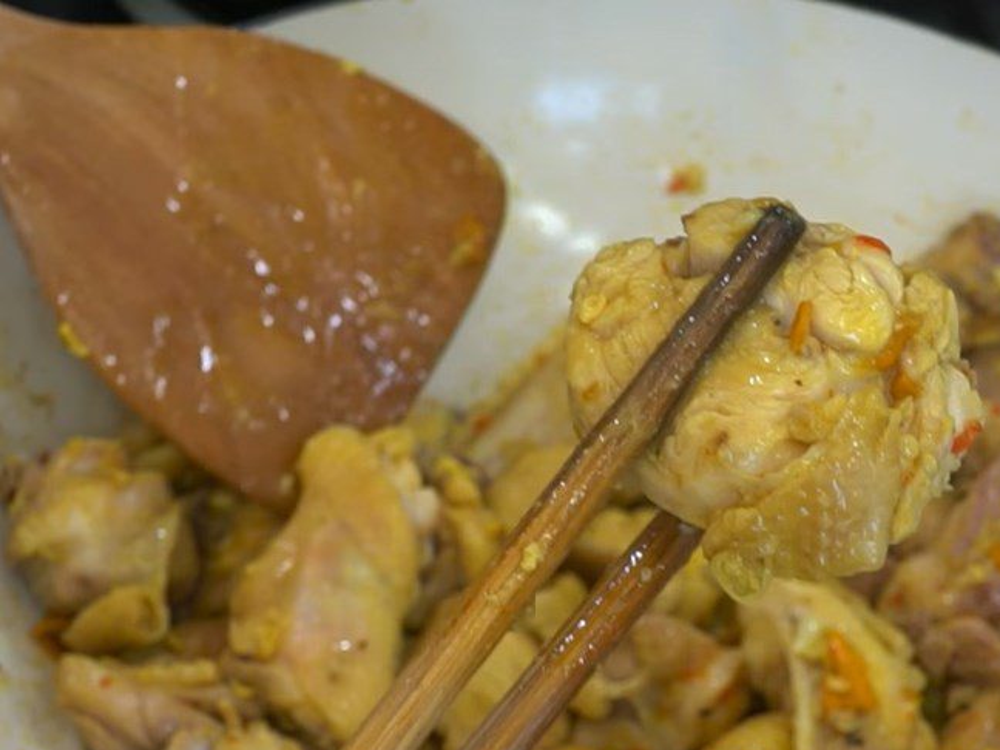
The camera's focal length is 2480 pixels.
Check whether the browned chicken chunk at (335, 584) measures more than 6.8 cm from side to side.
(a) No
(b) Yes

(a)

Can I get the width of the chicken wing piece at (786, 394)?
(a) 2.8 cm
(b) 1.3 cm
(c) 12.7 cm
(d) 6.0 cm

(d)

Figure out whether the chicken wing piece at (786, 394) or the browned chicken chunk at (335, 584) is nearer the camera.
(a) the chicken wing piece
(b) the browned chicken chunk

(a)

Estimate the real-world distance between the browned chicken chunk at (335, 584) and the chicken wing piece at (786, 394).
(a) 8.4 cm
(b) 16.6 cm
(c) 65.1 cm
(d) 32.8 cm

(b)

